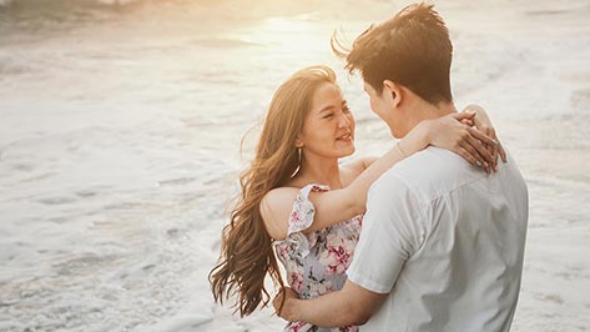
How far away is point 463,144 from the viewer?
2.07m

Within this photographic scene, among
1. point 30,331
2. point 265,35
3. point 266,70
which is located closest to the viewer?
point 30,331

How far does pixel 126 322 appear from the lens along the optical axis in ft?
15.9

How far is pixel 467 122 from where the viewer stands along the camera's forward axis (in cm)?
217

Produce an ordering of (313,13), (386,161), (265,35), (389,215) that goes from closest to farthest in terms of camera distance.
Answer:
(389,215) → (386,161) → (265,35) → (313,13)

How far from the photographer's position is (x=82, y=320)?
192 inches

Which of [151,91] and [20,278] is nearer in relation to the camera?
[20,278]

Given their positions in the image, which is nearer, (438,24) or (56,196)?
(438,24)

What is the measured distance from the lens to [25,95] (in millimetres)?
12355

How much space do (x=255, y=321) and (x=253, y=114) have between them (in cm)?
608

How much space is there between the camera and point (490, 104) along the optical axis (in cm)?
1053

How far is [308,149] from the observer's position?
2851mm

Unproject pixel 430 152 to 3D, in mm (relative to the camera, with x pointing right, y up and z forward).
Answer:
(397, 38, 2110)

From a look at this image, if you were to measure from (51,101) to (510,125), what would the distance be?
23.2 ft

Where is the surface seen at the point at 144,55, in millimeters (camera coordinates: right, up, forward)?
(-3465, 2543, 16815)

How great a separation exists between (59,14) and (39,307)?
1938 cm

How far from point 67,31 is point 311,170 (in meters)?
19.2

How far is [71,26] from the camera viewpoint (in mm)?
21377

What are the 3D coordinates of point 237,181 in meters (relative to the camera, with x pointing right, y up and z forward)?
(-0.59, -0.16, 7.49)

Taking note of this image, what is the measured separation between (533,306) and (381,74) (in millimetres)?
2978

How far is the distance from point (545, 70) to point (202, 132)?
7053 mm

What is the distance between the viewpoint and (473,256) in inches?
85.0
